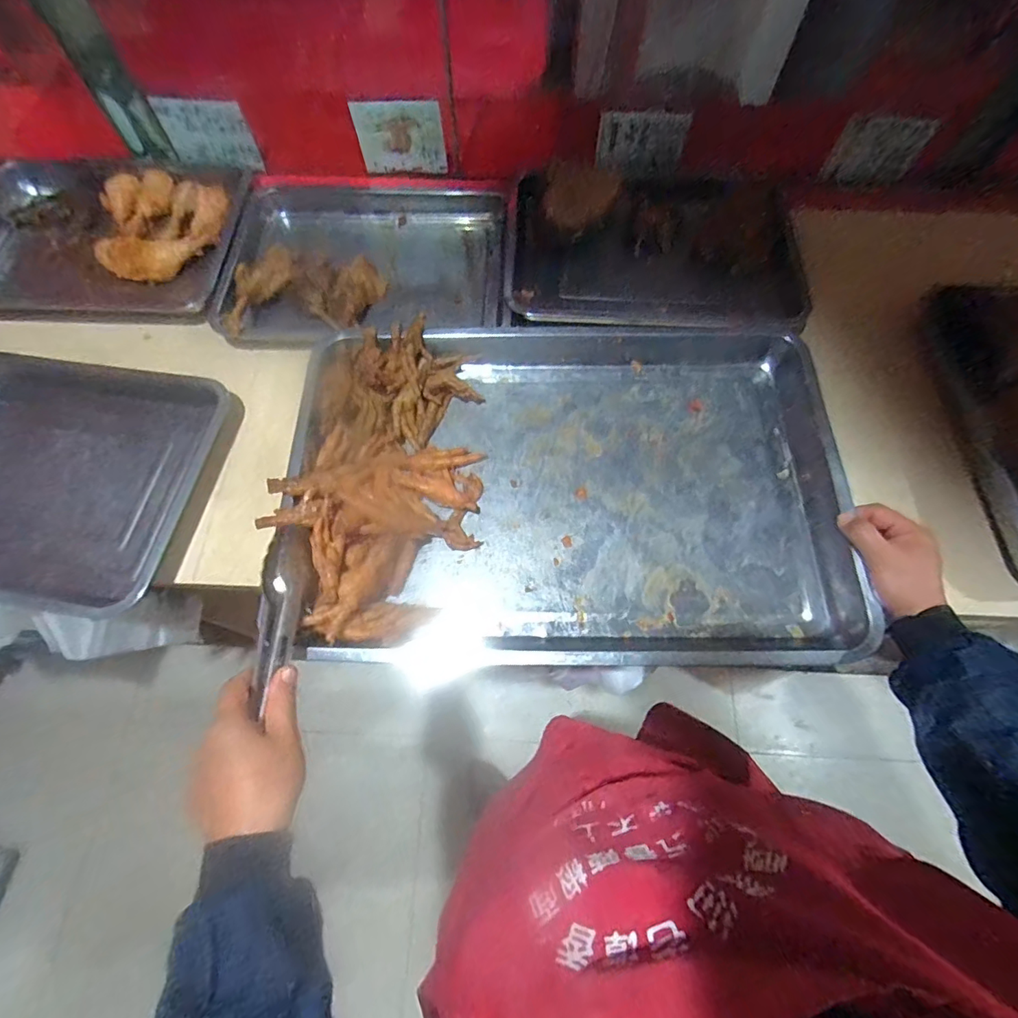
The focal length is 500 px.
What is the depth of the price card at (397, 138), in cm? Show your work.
Edge pixels: (357, 137), (444, 137)
Actual span ≈ 12.5 cm
Span in the image = 444 − 357 = 87 px
Depth = focal length × actual span / span in the image = 500 × 12.5 / 87 = 71.8 cm
